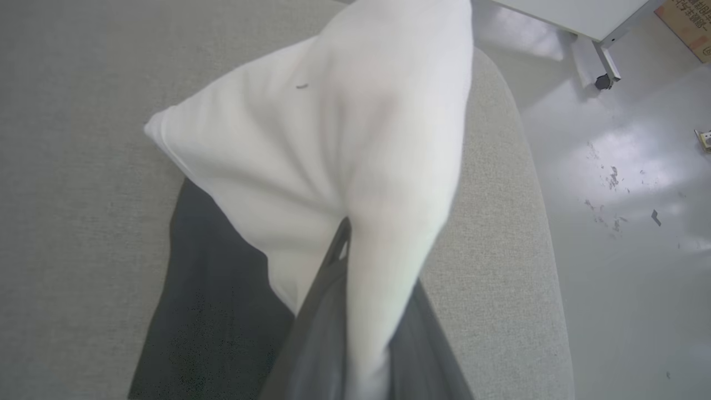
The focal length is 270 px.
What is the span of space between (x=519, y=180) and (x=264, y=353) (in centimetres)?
27.5

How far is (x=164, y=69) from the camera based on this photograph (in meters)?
0.196

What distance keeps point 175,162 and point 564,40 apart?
4.671ft

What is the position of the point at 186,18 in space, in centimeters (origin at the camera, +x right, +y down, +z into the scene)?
(-13.7, -14.8, 21.5)

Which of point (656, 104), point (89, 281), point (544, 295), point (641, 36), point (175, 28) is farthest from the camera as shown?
point (641, 36)

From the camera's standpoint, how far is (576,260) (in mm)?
687

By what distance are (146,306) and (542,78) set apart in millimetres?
1173

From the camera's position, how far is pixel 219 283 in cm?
16.6

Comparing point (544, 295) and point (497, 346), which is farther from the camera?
point (544, 295)

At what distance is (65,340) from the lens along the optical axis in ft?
0.457

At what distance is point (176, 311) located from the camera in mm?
157

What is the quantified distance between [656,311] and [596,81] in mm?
783

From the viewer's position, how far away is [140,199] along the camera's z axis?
0.547 feet

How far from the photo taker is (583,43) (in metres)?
1.017

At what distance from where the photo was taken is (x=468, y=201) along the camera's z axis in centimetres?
24.7

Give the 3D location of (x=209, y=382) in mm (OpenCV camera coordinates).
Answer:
(-83, 104, 153)

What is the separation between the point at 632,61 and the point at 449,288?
162.3 centimetres

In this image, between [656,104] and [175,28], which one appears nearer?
[175,28]

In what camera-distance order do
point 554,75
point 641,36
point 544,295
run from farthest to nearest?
point 641,36 → point 554,75 → point 544,295

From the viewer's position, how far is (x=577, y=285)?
664 mm

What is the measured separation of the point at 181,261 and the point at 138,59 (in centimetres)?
15.2

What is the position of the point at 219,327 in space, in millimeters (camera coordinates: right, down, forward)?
(-80, 76, 161)

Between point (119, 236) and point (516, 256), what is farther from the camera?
point (516, 256)
